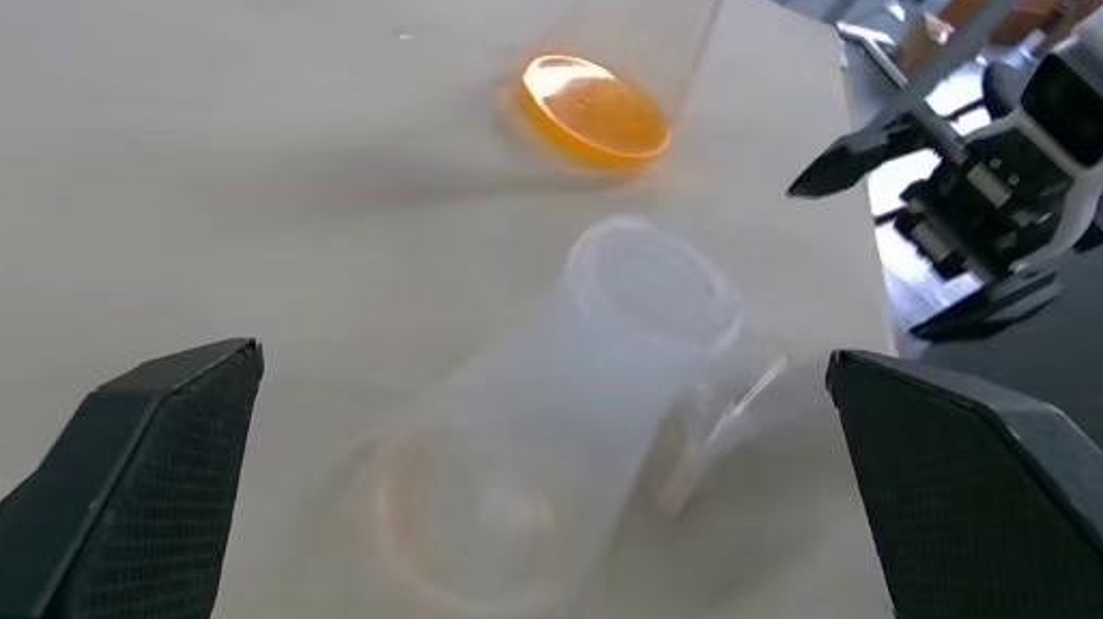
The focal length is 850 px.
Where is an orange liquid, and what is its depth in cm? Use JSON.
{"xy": [594, 112], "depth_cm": 46.5}
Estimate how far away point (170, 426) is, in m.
0.07
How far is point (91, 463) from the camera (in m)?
0.07
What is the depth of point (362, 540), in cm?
27.1
